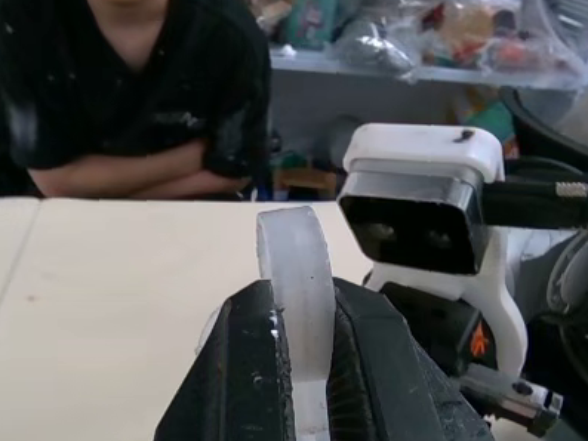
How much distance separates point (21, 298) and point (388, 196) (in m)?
0.371

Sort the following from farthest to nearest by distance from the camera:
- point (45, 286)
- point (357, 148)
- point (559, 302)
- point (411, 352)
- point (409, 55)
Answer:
point (409, 55), point (45, 286), point (559, 302), point (357, 148), point (411, 352)

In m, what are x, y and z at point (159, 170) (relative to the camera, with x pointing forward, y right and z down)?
(0.908, -0.212, -0.077)

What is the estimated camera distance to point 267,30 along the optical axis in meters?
1.487

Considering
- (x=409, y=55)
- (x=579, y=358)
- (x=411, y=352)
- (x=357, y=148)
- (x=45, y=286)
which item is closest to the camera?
(x=411, y=352)

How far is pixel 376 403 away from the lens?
0.066m

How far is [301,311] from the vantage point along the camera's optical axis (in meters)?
0.090

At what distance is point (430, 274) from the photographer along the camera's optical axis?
0.216m

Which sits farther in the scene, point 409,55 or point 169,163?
point 409,55

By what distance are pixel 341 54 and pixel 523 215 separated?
1300 millimetres

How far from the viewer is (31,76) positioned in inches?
33.40

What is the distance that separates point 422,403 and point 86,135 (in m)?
0.891

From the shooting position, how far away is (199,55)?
0.877 meters

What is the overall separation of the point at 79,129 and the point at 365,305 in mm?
871

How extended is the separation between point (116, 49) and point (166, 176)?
20.3cm

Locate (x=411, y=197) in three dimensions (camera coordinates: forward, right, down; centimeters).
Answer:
(17.9, 3.5, -0.7)

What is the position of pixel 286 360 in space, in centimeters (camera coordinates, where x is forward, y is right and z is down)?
(7.6, -0.1, 1.9)

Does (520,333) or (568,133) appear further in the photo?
(568,133)

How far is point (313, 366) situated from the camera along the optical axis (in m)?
0.090

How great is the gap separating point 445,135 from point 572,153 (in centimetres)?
75.0

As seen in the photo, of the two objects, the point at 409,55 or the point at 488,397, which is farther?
the point at 409,55

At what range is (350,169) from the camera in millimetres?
198

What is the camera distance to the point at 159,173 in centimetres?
90.9
